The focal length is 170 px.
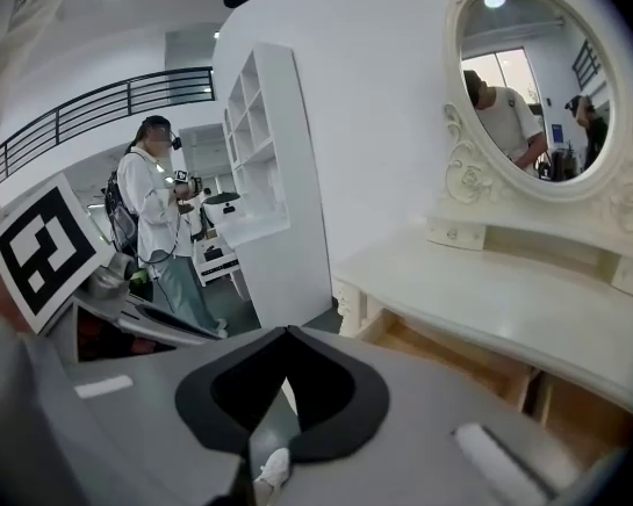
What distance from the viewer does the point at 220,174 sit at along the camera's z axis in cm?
374.9

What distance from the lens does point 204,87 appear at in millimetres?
2113

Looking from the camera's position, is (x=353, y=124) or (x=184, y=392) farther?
(x=353, y=124)

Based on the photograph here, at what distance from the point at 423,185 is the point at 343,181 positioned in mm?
427

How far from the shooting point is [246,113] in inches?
37.87

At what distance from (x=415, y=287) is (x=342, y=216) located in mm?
729

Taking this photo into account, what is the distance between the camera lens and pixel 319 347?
7.9 centimetres

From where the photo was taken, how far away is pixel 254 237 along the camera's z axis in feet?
3.088

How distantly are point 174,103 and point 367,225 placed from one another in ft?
12.638

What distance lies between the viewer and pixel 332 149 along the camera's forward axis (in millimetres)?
871

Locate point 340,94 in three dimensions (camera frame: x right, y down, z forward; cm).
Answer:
(14.4, -76.6, 67.6)

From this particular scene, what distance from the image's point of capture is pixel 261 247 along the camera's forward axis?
0.945 m

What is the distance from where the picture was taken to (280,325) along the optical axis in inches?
45.29

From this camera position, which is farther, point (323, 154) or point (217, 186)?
point (217, 186)

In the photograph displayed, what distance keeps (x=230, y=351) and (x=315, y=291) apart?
1226 mm

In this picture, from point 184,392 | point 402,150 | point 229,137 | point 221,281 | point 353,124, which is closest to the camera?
point 184,392

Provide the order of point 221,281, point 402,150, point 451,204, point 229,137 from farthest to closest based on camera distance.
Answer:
1. point 221,281
2. point 229,137
3. point 402,150
4. point 451,204

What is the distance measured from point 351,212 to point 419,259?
56.1 cm

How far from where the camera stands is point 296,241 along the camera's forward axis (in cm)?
107.5

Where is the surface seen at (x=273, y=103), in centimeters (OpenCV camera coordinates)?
(-21.8, -84.1, 77.5)

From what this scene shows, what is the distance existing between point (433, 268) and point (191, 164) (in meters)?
4.787

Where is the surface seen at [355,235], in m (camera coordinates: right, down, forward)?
(0.221, -0.099, 0.977)

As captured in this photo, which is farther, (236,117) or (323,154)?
(236,117)
